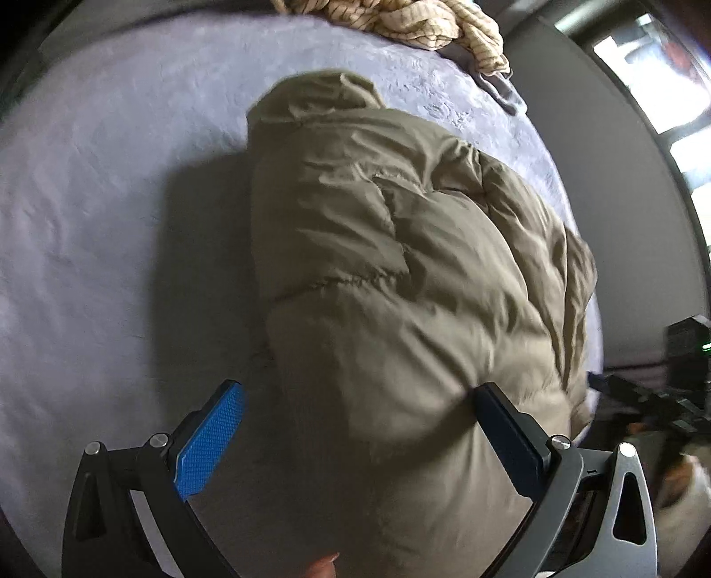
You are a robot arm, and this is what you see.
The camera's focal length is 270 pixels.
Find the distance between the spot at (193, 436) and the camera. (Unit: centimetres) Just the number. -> 6.7
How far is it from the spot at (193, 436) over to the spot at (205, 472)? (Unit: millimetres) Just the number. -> 14
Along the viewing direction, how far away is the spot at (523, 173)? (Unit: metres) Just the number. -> 0.380
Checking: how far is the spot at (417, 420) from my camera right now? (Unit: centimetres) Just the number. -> 9.6
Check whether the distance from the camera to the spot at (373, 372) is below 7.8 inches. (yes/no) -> Yes.
